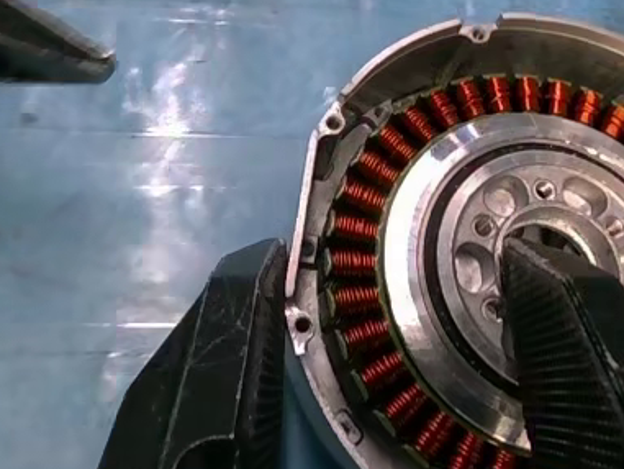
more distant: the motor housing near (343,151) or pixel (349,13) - Pixel (349,13)
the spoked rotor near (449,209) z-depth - 4.1 inches
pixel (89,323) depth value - 4.7 inches
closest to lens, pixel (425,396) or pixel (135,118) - Pixel (425,396)
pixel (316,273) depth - 4.0 inches
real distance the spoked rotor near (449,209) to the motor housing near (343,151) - 0.8 inches
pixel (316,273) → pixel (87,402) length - 1.9 inches
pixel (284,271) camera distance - 3.8 inches
